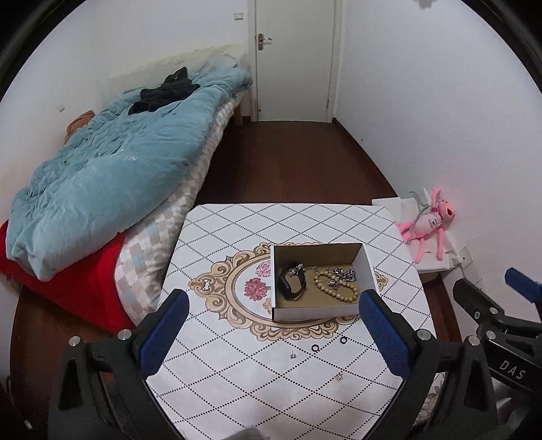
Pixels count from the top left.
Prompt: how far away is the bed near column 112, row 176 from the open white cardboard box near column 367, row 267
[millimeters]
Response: 599mm

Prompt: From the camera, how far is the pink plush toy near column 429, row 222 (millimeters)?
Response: 737mm

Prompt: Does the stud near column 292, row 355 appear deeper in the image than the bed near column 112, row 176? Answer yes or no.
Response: no

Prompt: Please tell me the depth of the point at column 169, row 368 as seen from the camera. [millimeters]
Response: 274mm

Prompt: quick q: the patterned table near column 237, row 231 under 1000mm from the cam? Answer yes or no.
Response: yes

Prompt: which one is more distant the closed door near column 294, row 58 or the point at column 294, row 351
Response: the closed door near column 294, row 58

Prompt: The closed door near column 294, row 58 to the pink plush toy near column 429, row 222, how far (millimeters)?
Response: 1959mm

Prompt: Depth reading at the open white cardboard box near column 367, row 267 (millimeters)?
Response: 346mm

